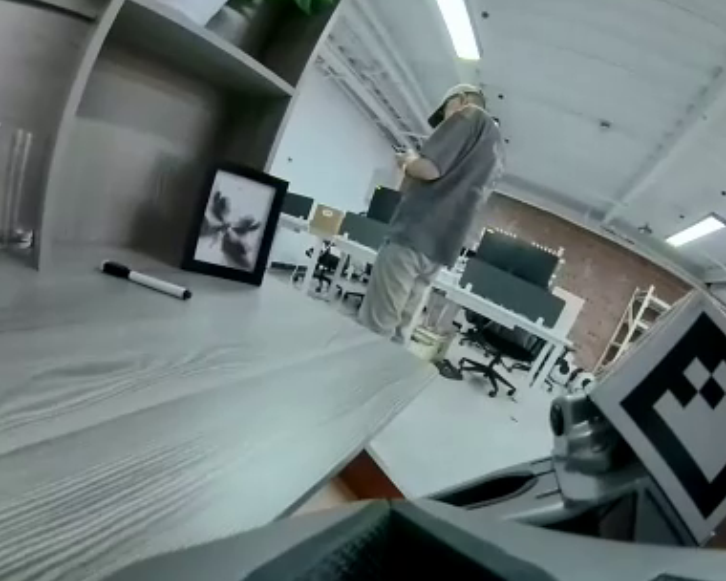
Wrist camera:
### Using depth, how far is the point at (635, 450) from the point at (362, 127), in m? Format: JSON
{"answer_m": 4.837}

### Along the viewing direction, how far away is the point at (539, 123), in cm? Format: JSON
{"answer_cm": 281.5}

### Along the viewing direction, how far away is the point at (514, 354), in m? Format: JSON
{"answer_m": 2.300}

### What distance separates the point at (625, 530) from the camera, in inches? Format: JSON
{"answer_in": 2.0}

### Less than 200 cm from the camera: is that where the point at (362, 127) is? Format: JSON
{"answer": false}

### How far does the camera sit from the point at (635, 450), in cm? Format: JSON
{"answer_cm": 5.6}

